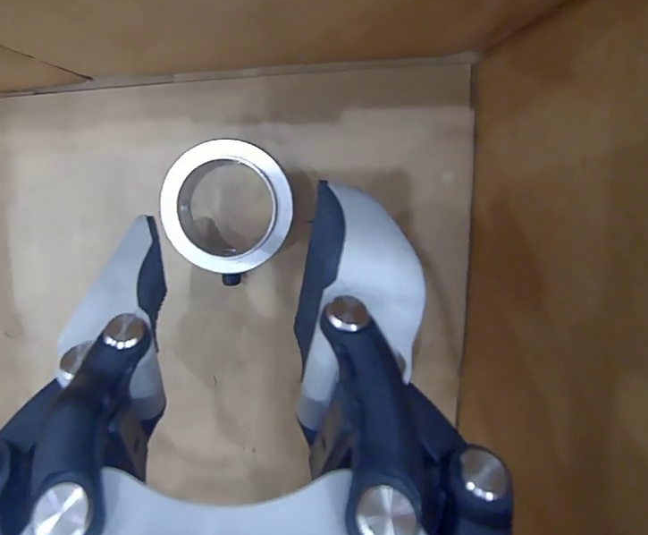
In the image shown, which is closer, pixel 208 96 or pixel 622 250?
pixel 622 250

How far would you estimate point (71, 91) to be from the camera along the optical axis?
148mm

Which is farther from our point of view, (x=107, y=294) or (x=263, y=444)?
(x=263, y=444)

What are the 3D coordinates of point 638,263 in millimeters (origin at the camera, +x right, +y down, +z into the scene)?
(57, -1, 86)

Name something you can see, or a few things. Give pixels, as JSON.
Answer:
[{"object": "metal ring", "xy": [224, 202]}]

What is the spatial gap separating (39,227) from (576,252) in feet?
0.61

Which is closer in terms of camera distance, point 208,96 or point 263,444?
point 208,96

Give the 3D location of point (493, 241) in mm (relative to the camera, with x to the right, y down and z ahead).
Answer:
(54, -9, 149)

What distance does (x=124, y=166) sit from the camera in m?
0.16

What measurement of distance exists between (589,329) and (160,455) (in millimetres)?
173

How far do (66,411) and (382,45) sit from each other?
0.422 feet

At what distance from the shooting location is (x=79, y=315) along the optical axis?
0.09 metres

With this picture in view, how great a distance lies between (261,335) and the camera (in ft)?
0.57

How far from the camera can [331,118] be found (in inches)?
6.06

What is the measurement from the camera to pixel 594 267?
9.9 centimetres

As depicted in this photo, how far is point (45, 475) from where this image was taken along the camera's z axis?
59mm

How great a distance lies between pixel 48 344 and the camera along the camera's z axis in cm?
17.4

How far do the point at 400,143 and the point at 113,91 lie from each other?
0.11m
